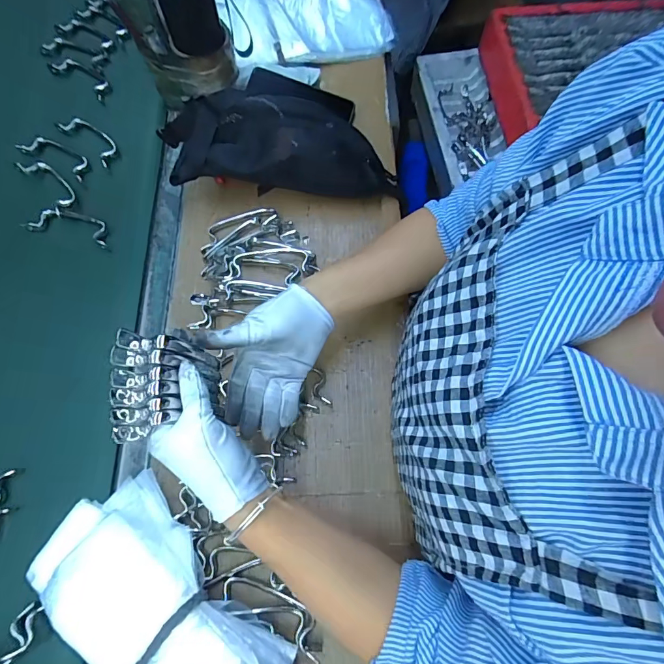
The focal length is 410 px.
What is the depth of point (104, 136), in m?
0.621
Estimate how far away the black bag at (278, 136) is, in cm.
56.1
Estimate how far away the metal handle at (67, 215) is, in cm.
57.1
